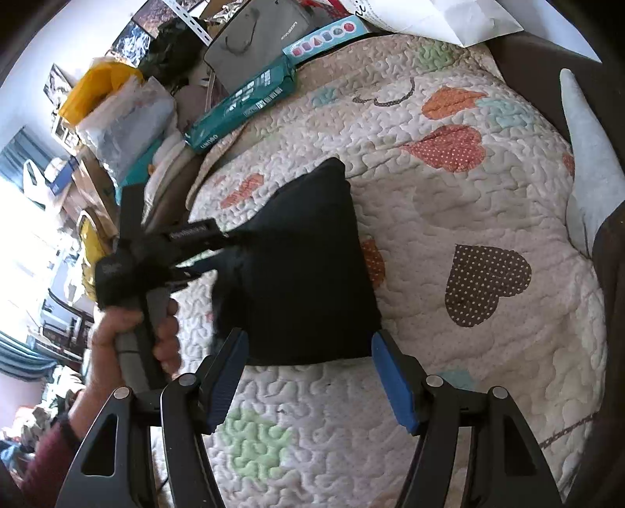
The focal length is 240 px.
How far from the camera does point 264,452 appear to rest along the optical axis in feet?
0.571

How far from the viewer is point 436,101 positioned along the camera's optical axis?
0.241 m

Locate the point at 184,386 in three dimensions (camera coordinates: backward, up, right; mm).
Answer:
(-68, -41, -43)

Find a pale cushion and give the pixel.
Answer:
(589, 156)

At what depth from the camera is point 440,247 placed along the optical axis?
7.24 inches

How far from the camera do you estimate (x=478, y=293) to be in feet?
0.496

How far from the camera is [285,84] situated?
377mm

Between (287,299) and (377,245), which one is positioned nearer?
(287,299)

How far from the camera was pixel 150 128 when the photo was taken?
22.61 inches

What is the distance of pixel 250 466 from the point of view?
170mm

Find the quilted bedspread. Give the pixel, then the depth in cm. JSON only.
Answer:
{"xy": [449, 218], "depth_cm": 18.8}

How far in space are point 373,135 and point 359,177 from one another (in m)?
0.075

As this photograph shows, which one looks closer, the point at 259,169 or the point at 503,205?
the point at 503,205

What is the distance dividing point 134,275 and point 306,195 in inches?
6.20

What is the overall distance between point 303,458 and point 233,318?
5.62 inches

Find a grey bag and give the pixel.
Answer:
(254, 42)

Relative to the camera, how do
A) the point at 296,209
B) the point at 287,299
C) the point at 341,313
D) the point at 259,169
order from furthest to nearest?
the point at 259,169 > the point at 296,209 > the point at 287,299 > the point at 341,313

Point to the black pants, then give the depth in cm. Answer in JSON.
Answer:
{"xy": [305, 266], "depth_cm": 17.9}

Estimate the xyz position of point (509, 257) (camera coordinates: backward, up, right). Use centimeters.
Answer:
(-14.4, 0.9, 16.1)

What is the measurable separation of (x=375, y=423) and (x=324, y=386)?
55mm

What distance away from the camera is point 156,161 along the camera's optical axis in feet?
1.940
